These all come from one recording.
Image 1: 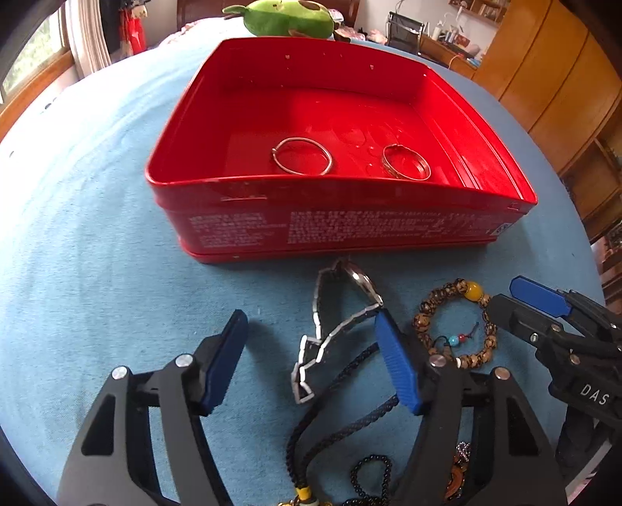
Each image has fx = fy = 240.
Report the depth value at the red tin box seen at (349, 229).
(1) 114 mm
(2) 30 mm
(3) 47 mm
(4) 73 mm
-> (1) 114 mm
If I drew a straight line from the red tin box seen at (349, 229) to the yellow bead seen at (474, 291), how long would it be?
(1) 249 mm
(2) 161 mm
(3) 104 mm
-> (3) 104 mm
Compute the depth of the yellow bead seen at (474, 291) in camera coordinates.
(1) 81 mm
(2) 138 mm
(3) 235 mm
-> (2) 138 mm
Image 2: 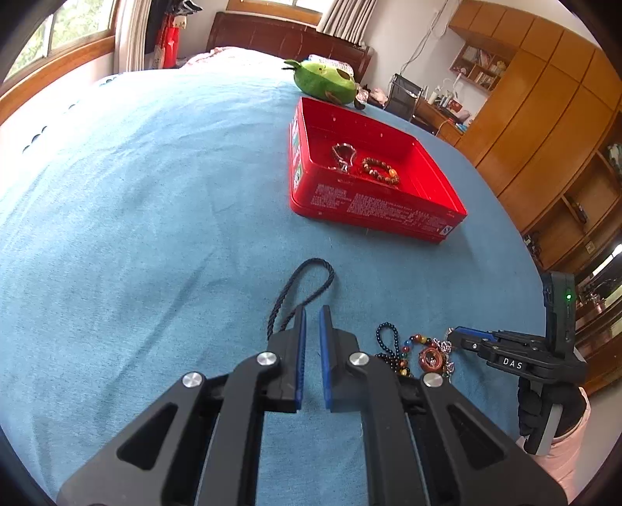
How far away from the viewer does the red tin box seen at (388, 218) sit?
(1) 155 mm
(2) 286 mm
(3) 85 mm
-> (2) 286 mm
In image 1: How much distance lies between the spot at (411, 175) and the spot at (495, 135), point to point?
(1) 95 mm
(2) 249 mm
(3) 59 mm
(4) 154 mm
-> (1) 95 mm
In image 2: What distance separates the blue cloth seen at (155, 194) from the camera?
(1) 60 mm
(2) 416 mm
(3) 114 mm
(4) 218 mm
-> (4) 218 mm
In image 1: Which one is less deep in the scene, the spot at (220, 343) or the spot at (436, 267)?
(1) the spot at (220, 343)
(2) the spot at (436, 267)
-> (1) the spot at (220, 343)
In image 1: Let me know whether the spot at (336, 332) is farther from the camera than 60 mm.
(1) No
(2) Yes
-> (2) Yes
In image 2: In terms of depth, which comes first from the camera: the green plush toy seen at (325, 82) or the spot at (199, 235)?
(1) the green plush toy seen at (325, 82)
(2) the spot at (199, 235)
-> (2) the spot at (199, 235)
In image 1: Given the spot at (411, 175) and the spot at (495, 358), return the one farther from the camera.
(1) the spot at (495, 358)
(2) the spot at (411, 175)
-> (2) the spot at (411, 175)
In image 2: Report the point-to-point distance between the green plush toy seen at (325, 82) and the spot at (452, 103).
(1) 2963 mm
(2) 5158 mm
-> (1) 2963 mm
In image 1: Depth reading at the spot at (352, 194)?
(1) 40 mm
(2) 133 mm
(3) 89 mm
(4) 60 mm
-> (3) 89 mm
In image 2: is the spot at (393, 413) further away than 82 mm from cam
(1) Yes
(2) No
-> (2) No
